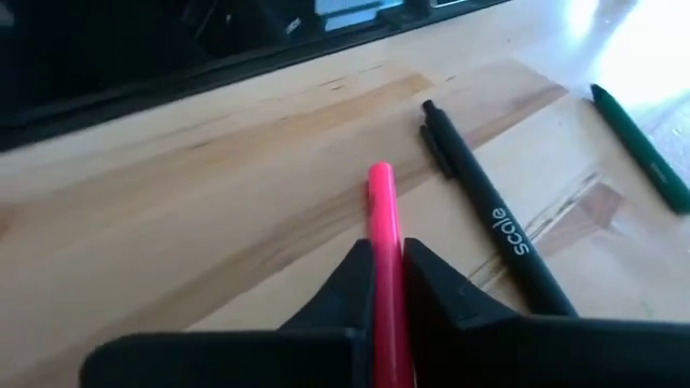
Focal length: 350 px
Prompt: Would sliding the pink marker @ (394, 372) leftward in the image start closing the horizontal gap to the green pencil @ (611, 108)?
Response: no

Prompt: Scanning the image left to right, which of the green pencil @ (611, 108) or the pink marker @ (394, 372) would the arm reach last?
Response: the green pencil

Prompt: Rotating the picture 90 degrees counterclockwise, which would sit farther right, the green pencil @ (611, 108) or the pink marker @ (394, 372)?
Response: the pink marker

